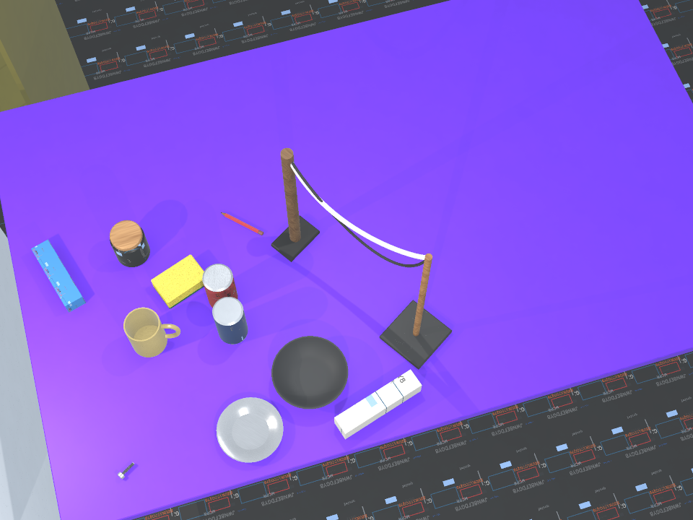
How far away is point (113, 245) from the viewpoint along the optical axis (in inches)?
90.84

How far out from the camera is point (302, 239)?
7.883 feet

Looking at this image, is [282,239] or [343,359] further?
[282,239]

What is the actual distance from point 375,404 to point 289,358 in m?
0.216

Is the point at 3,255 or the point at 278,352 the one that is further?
the point at 3,255

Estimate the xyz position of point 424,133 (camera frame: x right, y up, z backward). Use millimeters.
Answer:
(188, 305, -2539)

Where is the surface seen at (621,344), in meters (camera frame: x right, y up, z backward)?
(0.608, -0.187, -2.311)

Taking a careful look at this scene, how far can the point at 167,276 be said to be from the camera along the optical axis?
7.673 ft

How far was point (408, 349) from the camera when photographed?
2291 mm

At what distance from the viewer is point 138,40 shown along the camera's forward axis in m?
3.633

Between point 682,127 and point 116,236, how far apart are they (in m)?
1.372

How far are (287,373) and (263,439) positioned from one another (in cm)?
15.4

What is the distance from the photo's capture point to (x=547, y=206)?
2.456m

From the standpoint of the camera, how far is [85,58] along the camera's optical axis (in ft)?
11.816

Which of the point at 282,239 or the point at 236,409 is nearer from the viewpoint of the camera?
the point at 236,409

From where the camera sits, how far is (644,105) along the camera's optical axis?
2573 mm

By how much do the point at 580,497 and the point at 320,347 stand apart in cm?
110.3

